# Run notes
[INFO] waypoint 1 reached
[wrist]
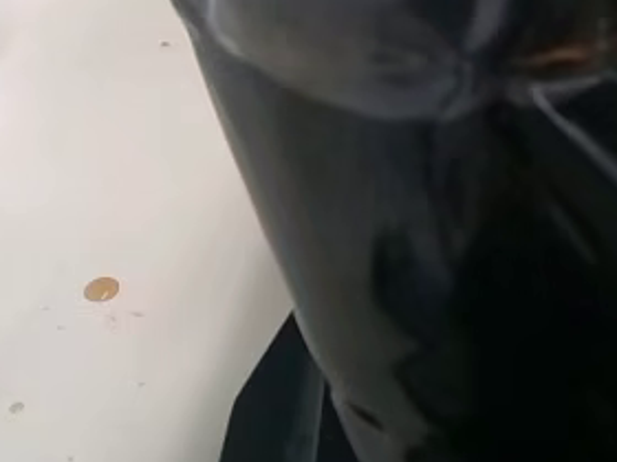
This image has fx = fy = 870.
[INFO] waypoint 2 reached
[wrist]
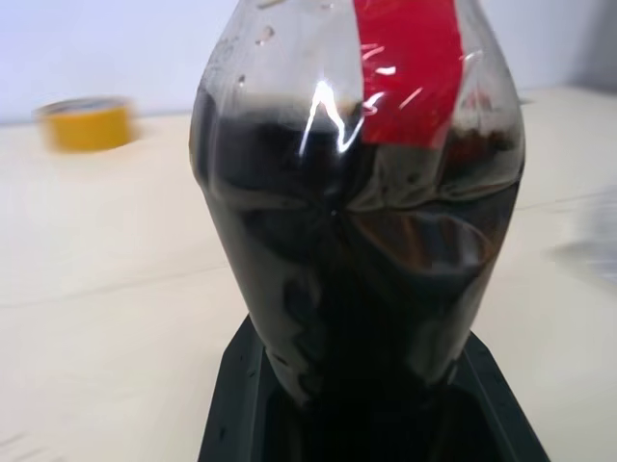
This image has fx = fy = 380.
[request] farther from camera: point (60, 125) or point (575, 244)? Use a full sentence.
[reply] Comparing point (575, 244) and point (60, 125), the more distant object is point (60, 125).
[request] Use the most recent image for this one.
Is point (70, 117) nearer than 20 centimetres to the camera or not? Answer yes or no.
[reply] No
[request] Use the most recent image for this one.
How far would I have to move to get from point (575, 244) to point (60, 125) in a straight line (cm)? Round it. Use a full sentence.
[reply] The distance of point (575, 244) from point (60, 125) is about 44 centimetres.
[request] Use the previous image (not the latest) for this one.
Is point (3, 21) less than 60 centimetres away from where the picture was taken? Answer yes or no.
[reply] Yes
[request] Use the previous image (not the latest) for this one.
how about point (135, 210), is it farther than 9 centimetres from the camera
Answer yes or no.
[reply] Yes
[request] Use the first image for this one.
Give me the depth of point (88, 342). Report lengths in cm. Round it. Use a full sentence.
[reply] The depth of point (88, 342) is 17 centimetres.
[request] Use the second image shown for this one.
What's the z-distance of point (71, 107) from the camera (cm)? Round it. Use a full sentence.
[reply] The depth of point (71, 107) is 38 centimetres.
